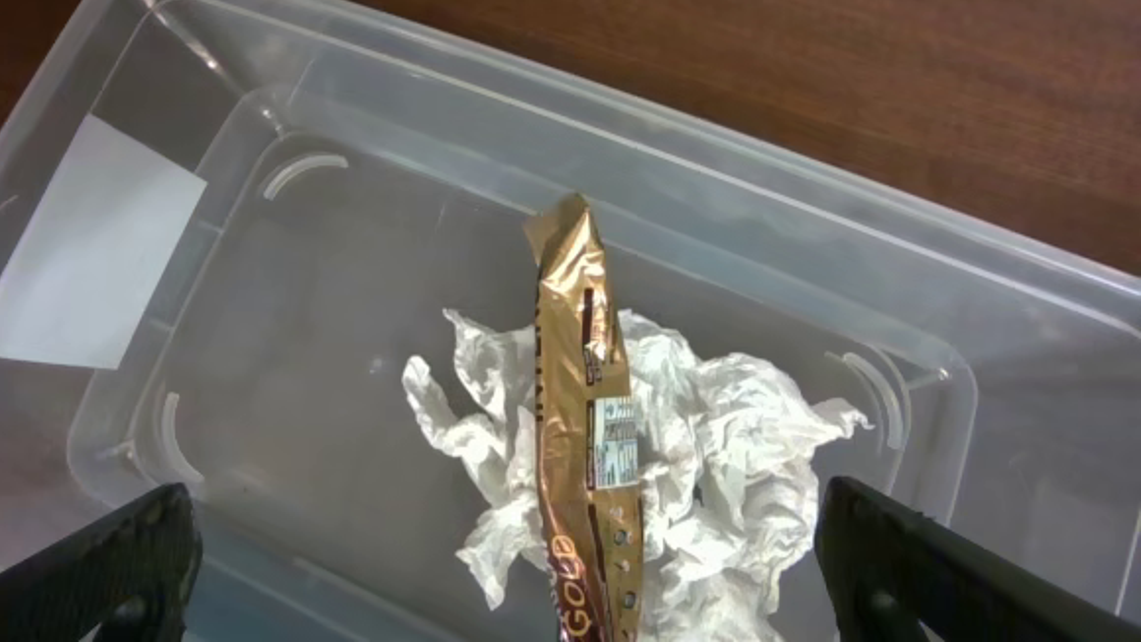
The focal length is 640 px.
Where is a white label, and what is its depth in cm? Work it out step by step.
Pixel: (75, 286)
Opposite edges: (39, 360), (144, 149)
Apparent span = √((144 − 39)² + (360 − 149)²) = 236 px
Real span ≈ 8.0 cm
Depth = focal length × real span ÷ apparent span = 640 × 8.0 ÷ 236 = 21.7 cm
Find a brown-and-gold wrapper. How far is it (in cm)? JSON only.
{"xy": [587, 434], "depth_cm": 21.0}
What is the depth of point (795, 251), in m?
0.21
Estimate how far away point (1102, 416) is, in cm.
16.8
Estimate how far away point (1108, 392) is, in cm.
16.8
